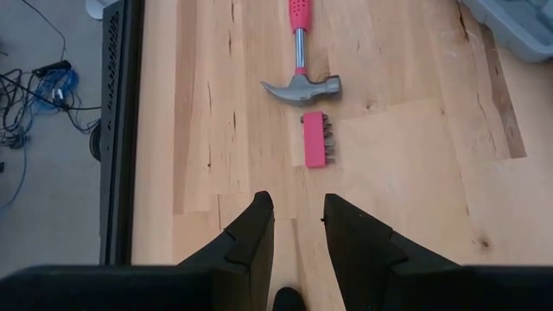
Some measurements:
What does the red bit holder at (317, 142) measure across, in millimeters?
Approx. 24 mm
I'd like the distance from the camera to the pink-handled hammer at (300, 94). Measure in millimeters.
Approx. 252 mm
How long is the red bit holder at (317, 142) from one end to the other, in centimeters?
Approx. 5.0 cm
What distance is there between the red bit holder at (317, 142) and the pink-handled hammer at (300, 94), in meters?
Approx. 0.047 m
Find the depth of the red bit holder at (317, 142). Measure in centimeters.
Approx. 24.6 cm
